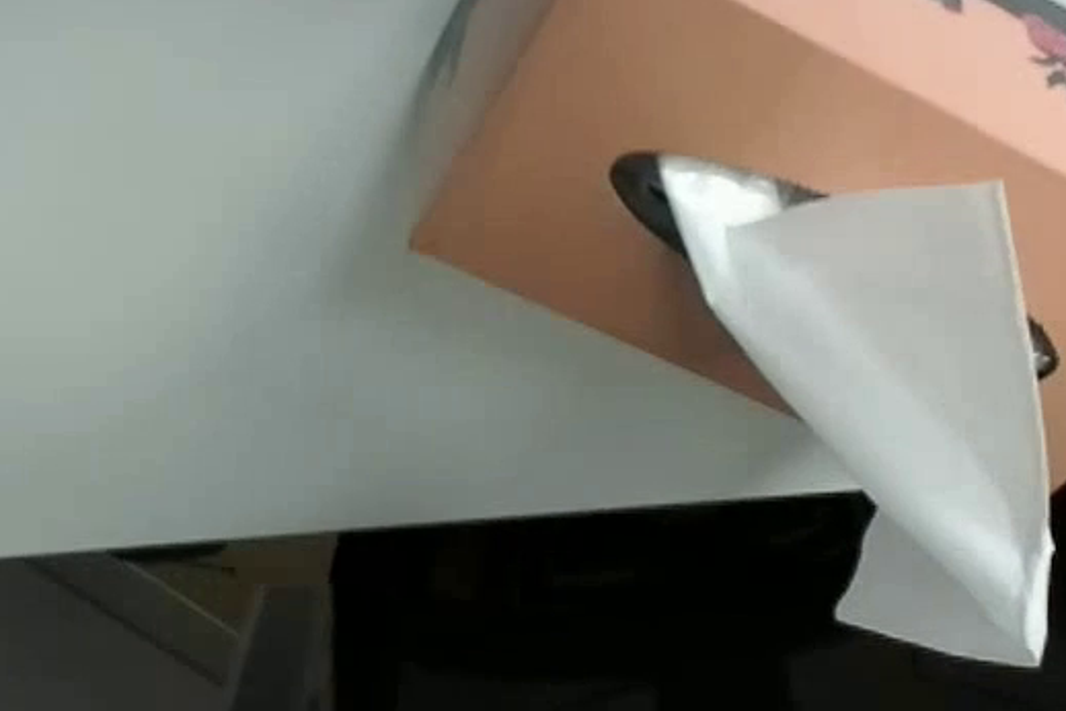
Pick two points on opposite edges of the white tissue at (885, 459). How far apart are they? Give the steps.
Actual size ≈ 12.6 cm
Edge pixels: (834, 197), (922, 645)
Size in pixels = √((922 - 834)² + (645 - 197)²) = 457 px
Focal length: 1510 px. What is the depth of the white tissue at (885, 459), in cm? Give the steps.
Distance from the camera = focal length · actual size / size in pixels = 1510 · 12.6 / 457 = 41.6 cm
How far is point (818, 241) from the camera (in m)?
0.399
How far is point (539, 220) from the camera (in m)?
0.441
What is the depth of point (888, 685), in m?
0.839
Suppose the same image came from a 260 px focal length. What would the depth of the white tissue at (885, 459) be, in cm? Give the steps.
Distance from the camera = focal length · actual size / size in pixels = 260 · 12.6 / 457 = 7.2 cm
